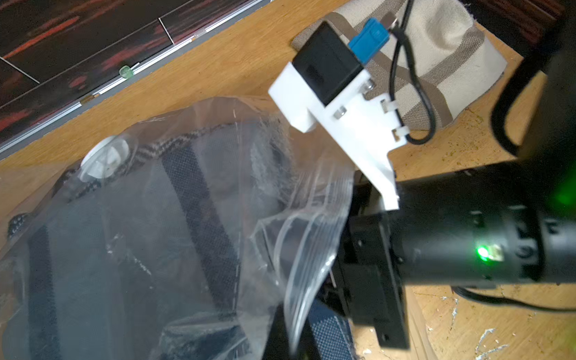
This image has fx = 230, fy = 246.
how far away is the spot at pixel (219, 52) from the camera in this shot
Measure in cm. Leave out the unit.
43.6
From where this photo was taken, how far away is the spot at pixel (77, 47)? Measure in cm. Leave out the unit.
37.8
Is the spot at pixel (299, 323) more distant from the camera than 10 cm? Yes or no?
No
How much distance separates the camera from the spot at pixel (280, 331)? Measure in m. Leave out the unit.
0.076
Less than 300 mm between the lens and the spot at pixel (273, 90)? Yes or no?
Yes
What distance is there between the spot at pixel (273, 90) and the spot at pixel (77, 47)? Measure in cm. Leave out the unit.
45.8
